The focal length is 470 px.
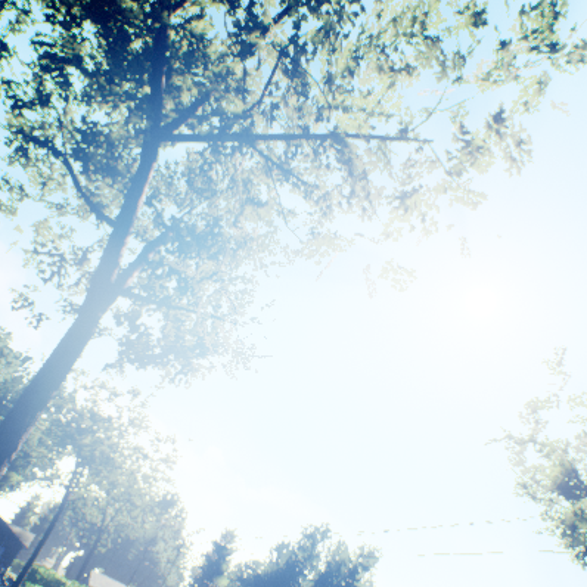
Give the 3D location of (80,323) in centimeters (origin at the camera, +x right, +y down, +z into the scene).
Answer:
(-492, 79, 1088)

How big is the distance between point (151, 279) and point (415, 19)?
1035cm

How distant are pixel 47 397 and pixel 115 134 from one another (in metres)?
9.86

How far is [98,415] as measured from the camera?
47.0m

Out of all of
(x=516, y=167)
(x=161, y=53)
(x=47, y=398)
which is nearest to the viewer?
(x=47, y=398)

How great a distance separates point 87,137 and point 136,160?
9.72 ft

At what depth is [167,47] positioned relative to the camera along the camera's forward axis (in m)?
13.1

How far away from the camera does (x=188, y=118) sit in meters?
13.2

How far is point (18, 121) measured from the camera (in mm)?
19507

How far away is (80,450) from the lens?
152 ft

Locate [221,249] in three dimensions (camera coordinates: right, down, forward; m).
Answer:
(-2.53, -1.36, 17.01)

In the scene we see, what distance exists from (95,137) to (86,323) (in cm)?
784

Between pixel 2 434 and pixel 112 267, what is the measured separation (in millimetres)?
4403

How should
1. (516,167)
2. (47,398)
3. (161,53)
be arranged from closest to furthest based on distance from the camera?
(47,398) → (161,53) → (516,167)

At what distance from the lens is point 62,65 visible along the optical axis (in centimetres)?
1660

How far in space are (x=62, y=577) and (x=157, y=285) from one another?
213 ft

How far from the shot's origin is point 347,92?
1199cm

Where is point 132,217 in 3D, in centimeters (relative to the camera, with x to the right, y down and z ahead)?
(-399, -174, 1204)

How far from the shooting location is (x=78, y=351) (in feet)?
34.9

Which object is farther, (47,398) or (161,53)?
(161,53)

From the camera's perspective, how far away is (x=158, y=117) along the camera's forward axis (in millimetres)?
12816
